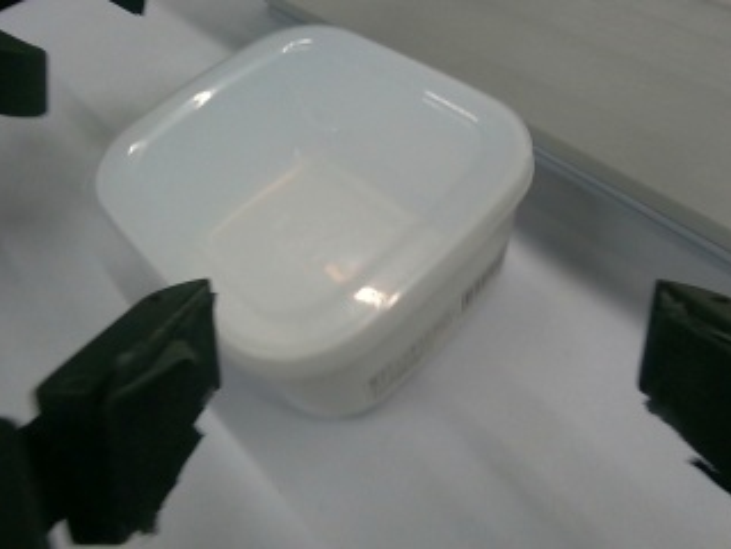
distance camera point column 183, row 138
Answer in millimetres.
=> 172
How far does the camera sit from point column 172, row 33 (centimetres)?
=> 33.2
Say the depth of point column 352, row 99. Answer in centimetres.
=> 17.0
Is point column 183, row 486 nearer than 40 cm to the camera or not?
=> Yep
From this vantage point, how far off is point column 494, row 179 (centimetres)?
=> 14.0
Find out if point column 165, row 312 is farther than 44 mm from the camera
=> Yep
